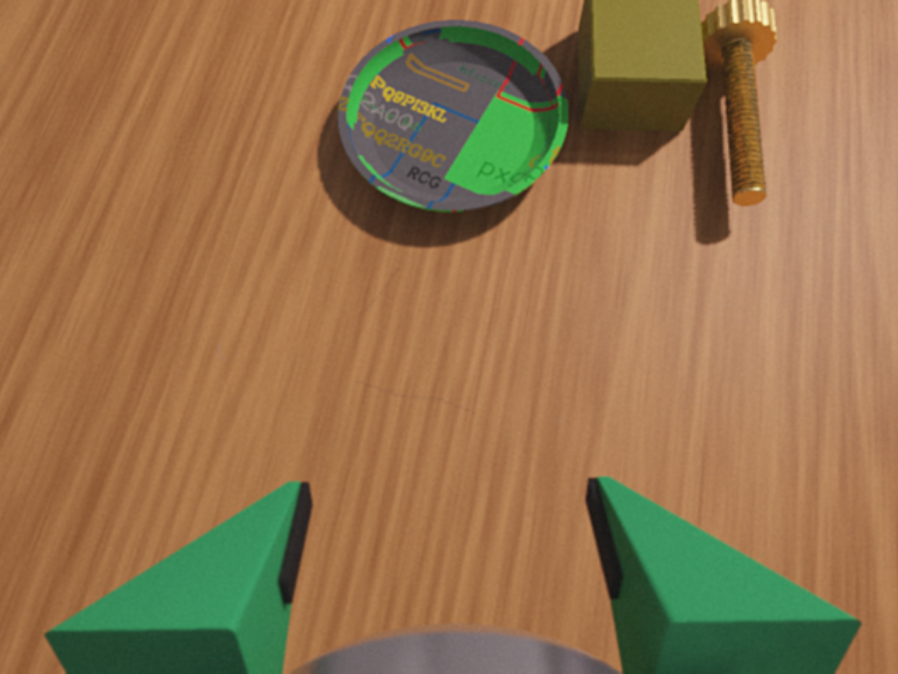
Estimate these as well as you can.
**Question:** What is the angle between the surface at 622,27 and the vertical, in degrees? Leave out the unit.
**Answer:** 90

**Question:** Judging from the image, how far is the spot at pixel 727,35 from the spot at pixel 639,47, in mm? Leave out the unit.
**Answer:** 41

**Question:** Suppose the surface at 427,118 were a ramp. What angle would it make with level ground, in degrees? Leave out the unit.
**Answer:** 0

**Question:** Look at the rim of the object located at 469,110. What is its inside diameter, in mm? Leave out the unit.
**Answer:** 84

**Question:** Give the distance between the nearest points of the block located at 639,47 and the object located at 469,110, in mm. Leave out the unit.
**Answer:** 7

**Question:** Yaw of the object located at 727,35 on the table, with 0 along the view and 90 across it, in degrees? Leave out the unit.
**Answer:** 8

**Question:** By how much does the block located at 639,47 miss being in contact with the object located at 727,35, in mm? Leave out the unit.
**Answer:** 5

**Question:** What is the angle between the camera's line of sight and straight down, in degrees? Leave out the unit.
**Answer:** 20

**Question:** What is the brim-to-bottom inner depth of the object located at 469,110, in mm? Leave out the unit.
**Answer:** 11

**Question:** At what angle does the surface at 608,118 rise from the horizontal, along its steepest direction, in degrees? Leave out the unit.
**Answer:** 90

